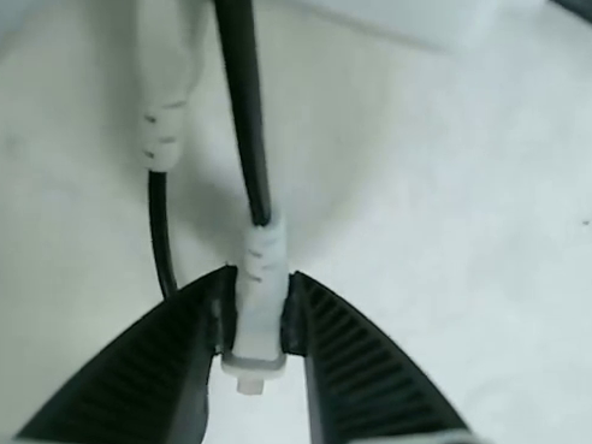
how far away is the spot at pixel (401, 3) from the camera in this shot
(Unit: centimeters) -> 9.3 cm
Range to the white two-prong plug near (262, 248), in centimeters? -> 11.8 cm
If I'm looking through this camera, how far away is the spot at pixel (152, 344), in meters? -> 0.102 m
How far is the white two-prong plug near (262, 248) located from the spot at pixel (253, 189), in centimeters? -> 1.5 cm
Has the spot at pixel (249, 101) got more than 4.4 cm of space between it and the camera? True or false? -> true
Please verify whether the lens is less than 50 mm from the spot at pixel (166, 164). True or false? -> false
